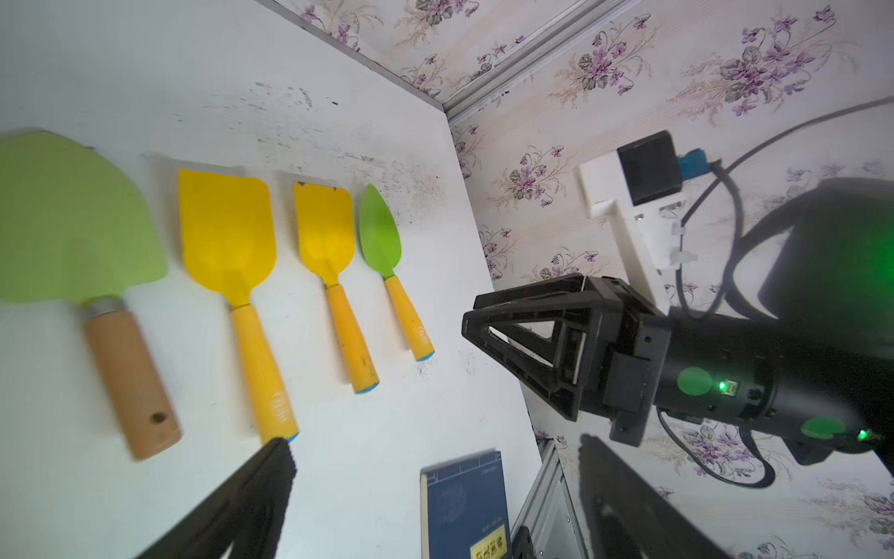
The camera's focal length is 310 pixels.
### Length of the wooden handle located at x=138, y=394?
8.2 centimetres

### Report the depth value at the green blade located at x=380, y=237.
40.1 centimetres

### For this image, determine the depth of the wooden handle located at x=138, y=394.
17.7 centimetres

